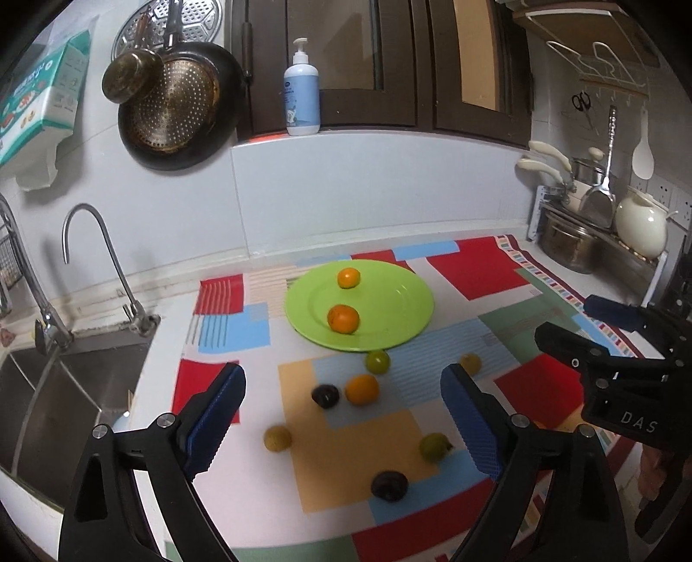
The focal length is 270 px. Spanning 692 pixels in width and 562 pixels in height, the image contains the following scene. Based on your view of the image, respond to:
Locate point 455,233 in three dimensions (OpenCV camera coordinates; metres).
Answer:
(0.248, -0.131, 0.538)

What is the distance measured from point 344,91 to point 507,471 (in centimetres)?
55.5

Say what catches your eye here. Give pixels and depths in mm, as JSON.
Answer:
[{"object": "dark plum", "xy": [325, 396], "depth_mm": 247}, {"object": "green plate", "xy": [402, 303], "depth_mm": 387}, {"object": "mat", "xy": [472, 268], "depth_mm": 476}]

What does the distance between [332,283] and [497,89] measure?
65.3cm

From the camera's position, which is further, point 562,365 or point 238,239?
point 238,239

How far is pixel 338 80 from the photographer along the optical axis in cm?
39.5

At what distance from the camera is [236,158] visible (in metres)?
0.366

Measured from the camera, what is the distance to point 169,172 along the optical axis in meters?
0.340

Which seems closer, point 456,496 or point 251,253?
point 456,496

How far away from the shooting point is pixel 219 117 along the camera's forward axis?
29.4 cm

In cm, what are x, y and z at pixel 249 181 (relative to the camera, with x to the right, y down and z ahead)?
(-15.4, -18.5, 39.4)

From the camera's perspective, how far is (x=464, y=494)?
0.165 metres

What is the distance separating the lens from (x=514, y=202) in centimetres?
55.1

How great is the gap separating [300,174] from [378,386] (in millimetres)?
349

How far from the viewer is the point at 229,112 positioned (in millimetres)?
301

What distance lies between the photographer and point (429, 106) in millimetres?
441

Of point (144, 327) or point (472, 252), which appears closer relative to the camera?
point (144, 327)

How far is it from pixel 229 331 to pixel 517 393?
0.389m
